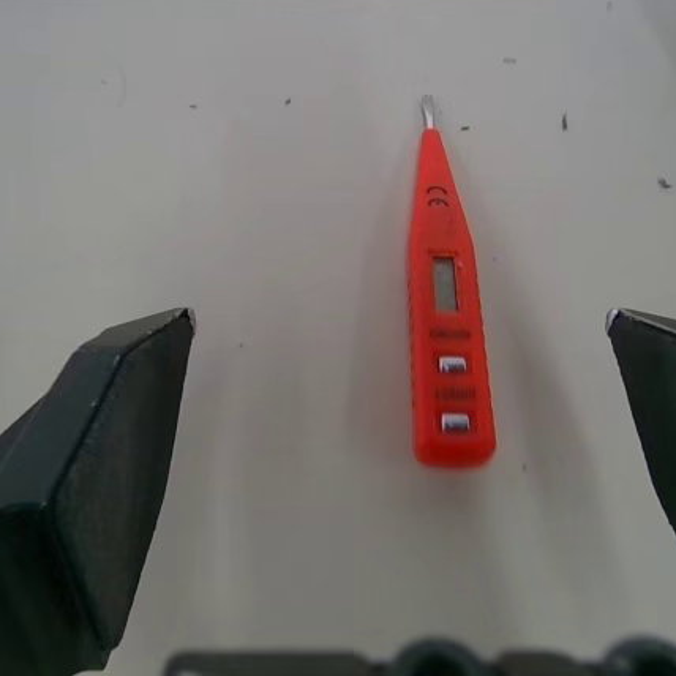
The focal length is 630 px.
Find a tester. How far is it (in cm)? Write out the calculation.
Position in the image: (447, 322)
Edge pixels: (408, 287), (477, 283)
Apparent size = sqrt((477 - 408)^2 + (287 - 283)^2) = 69 px
Actual size: about 1.7 cm
Depth = focal length * actual size / apparent size = 630 * 1.7 / 69 = 15.5 cm
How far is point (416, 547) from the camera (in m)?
0.129
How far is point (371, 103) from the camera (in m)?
0.205
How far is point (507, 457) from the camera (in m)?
0.140
